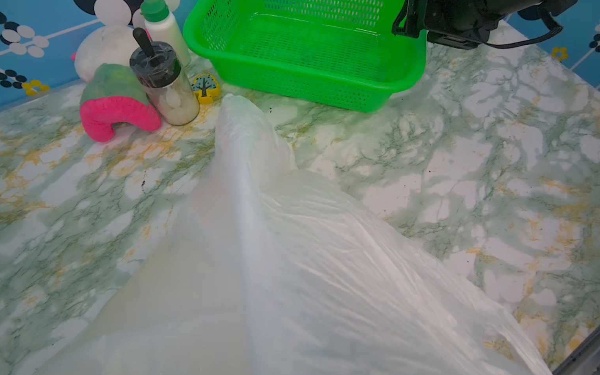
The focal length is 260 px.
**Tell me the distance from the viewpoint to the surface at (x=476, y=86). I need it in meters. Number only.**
0.497

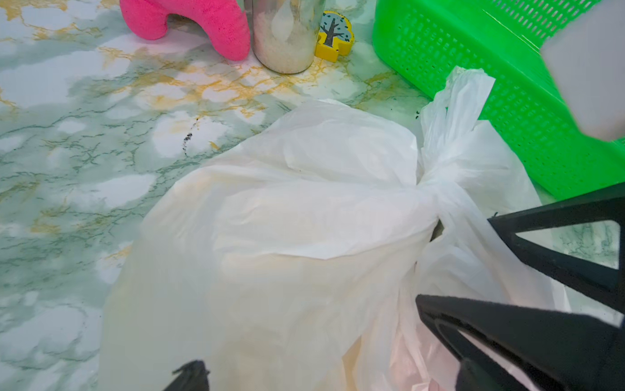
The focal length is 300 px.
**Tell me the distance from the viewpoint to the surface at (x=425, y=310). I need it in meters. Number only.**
0.140

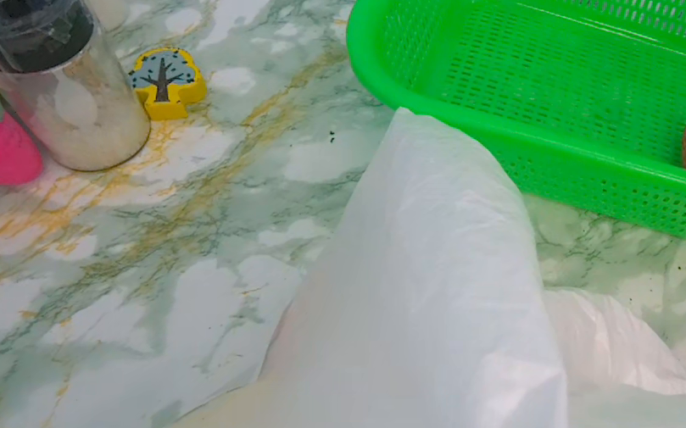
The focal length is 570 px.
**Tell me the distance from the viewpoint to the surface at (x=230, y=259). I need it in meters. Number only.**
0.411

